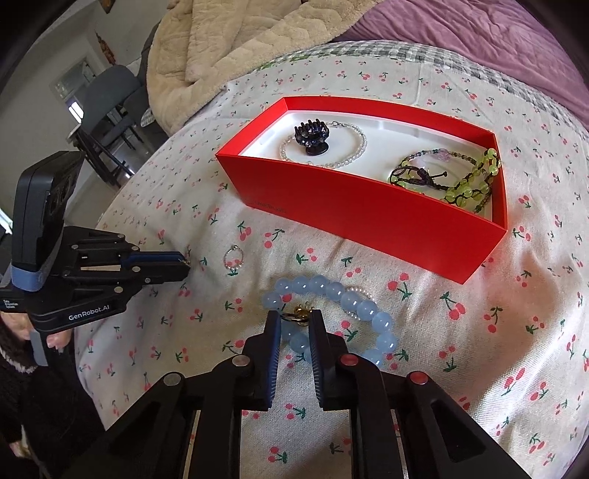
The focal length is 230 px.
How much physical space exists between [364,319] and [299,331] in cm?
3.8

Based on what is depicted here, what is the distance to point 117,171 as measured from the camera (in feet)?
4.653

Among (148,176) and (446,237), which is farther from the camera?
(148,176)

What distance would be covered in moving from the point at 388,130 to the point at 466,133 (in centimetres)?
6.0

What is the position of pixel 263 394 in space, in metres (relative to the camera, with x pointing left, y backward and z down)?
(0.010, -0.062, 0.043)

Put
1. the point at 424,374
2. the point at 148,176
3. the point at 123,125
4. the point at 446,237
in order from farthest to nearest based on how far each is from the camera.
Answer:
1. the point at 123,125
2. the point at 148,176
3. the point at 446,237
4. the point at 424,374

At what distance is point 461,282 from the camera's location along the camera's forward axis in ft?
0.355

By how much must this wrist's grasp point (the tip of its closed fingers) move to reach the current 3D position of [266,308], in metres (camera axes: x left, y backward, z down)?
(0.019, -0.009, -0.006)

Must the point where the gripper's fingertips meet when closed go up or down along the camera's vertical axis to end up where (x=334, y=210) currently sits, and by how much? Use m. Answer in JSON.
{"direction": "up", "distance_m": 0.064}

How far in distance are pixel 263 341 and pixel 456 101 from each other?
0.335 m

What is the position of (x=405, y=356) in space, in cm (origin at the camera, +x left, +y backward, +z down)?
(-5.8, -10.3, 5.2)

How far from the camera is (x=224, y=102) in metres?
0.388

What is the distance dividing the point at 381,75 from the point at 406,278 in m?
0.298

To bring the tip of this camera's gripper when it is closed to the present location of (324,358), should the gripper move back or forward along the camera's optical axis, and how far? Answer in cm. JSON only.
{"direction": "back", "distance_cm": 5.1}

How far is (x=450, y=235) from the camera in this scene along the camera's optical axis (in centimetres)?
8.8

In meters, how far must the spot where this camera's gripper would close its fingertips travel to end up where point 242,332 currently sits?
0.036

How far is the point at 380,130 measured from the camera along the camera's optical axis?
0.463 feet

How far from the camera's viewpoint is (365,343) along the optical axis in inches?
4.51

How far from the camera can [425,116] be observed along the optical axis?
4.59 inches

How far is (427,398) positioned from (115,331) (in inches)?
9.44

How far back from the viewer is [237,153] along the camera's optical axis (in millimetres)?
154

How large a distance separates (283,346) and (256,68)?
0.537 meters

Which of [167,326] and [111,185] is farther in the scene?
[111,185]

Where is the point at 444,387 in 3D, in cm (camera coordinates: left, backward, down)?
(-7.6, -8.4, 6.6)

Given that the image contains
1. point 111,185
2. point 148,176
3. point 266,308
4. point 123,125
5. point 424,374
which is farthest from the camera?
point 111,185

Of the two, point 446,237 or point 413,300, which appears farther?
point 413,300

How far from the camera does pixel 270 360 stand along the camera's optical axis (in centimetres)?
7.8
